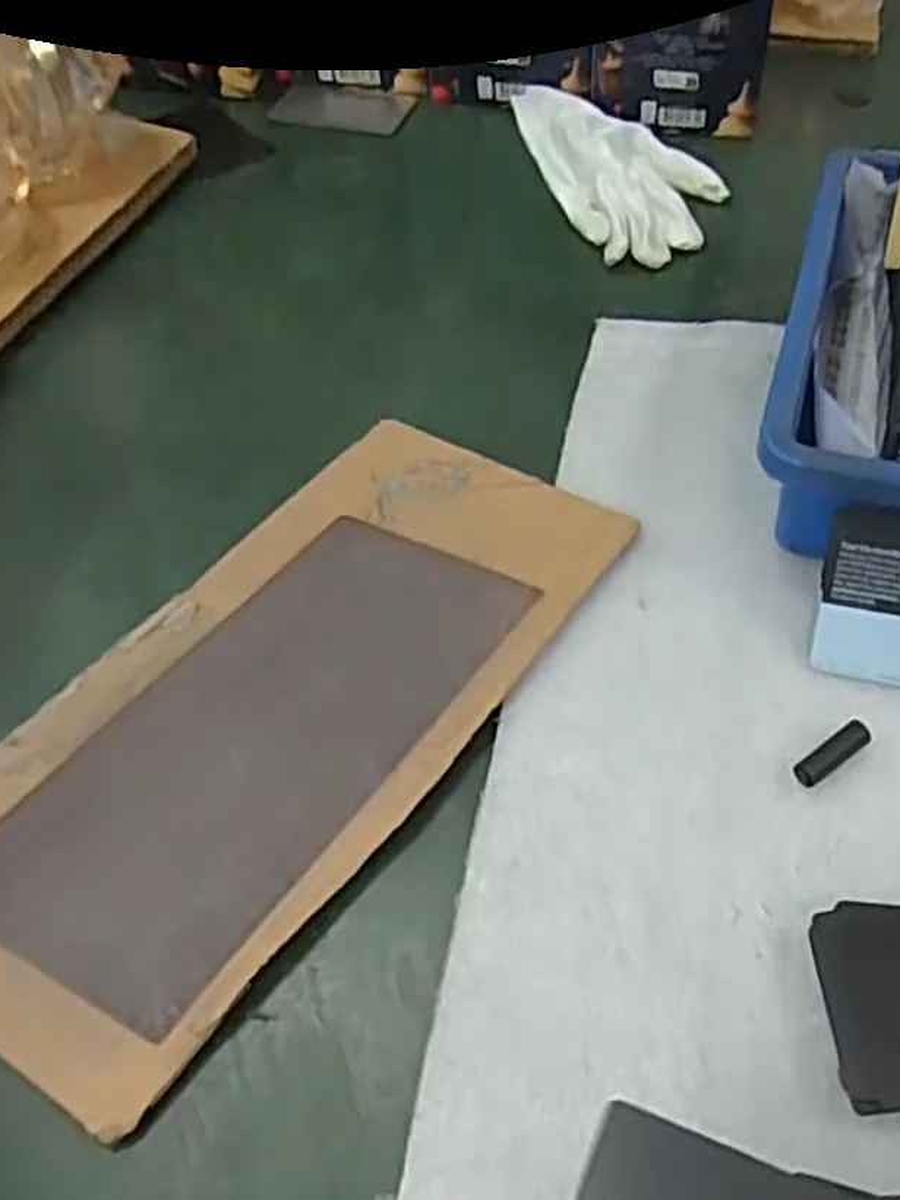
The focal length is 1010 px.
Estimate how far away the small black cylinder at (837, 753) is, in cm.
35.6
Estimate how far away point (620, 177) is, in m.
0.603
